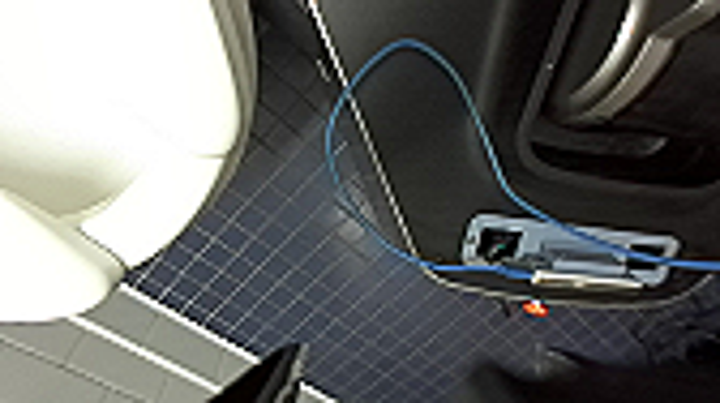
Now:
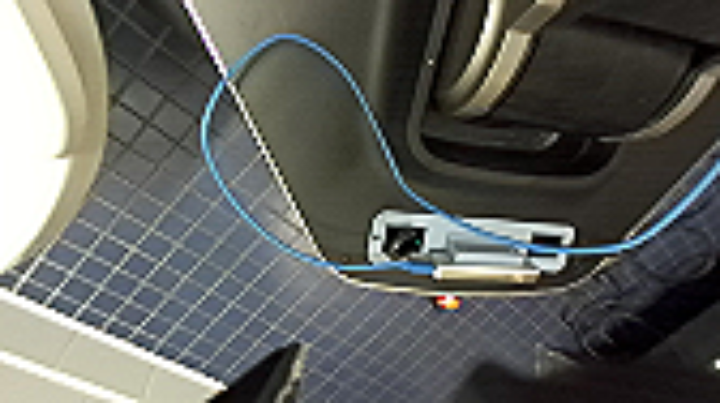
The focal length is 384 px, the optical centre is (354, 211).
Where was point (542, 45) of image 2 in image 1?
[682, 53]
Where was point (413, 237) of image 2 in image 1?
[510, 242]
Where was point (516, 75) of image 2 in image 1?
[649, 83]
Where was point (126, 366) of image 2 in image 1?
[200, 348]
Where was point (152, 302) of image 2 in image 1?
[225, 290]
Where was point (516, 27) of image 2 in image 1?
[660, 32]
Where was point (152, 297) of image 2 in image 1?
[225, 286]
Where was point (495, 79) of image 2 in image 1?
[626, 87]
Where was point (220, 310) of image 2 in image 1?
[288, 302]
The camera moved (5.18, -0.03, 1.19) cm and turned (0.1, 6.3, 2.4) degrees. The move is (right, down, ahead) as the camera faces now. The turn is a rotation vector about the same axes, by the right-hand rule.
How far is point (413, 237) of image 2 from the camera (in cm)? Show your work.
Match in image 1: (510, 242)
Lens distortion: small
With the camera's turn undone = (510, 242) rotated by (-0.1, -6.3, -2.4) degrees = (464, 236)
Parallax in x = 464 - 413 = 51 px
Pixels from centre = 464 - 354 = 110 px
Depth = (focal length · move right - pixels from centre · move ahead) / parallax = (384 · 5.18 - 110 · 1.19) / 51 = (1989.12 - 130.9) / 51 = 1858.22 / 51 = 36.4 cm
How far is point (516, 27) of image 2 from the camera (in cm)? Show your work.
Match in image 1: (660, 32)
Lens distortion: small
With the camera's turn undone = (660, 32) rotated by (-0.1, -6.3, -2.4) degrees = (589, 35)
Parallax in x = 589 - 516 = 73 px
Pixels from centre = 589 - 354 = 235 px
Depth = (focal length · move right - pixels from centre · move ahead) / parallax = (384 · 5.18 - 235 · 1.19) / 73 = (1989.12 - 279.65) / 73 = 1709.47 / 73 = 23.4 cm
